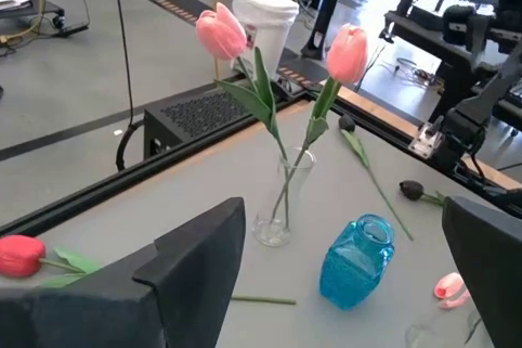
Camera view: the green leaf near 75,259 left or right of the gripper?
Left
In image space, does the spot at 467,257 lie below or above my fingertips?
Below
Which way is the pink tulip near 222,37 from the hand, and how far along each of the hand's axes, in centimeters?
8.1cm to the left, then 4.9cm up, then 20.0cm forward
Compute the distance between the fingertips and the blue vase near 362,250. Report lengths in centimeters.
29.9cm
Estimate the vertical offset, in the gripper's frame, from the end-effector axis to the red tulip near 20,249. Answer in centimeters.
15.9cm down
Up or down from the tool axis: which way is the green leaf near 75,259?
Down
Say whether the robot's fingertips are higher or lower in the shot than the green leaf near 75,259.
Higher
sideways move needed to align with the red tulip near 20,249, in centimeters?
31.3cm to the left
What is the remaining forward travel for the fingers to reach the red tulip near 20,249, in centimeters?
20.8cm
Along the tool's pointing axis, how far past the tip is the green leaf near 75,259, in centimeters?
22.4cm
